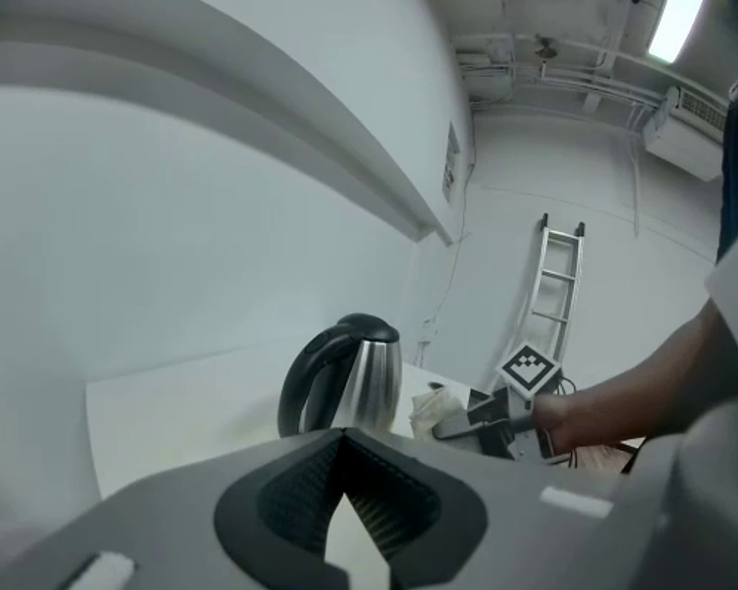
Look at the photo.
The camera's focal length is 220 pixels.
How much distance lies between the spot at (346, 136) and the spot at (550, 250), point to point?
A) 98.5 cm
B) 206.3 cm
B
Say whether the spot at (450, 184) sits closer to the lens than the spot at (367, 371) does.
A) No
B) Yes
A
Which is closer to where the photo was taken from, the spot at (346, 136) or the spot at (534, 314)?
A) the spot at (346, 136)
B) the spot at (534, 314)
A
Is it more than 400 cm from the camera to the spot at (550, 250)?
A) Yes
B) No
B
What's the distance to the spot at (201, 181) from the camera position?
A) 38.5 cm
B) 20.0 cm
A
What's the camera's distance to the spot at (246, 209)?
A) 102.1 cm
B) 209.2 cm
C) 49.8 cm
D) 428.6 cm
C
